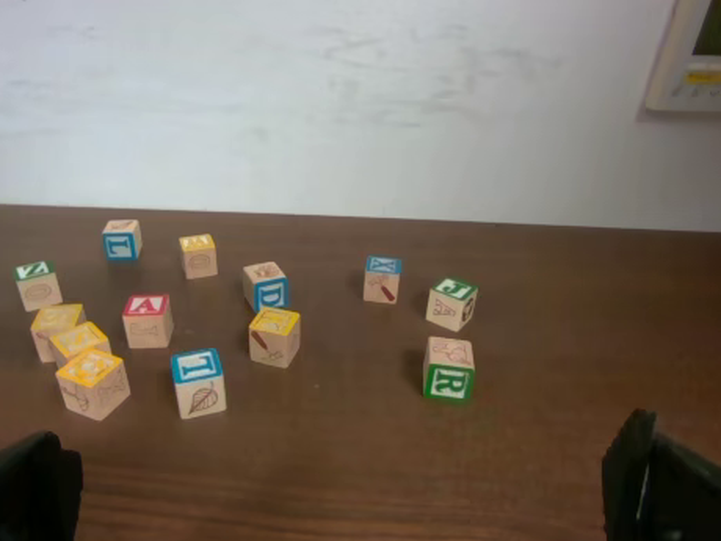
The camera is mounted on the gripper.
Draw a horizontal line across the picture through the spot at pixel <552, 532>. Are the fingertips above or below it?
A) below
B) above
B
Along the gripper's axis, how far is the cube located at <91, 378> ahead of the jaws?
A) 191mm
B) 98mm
A
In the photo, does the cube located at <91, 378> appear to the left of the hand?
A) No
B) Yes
B
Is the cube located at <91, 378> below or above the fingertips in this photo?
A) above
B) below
A
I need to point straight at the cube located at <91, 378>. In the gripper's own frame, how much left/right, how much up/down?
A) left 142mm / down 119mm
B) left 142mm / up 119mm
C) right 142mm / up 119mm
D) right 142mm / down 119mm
A
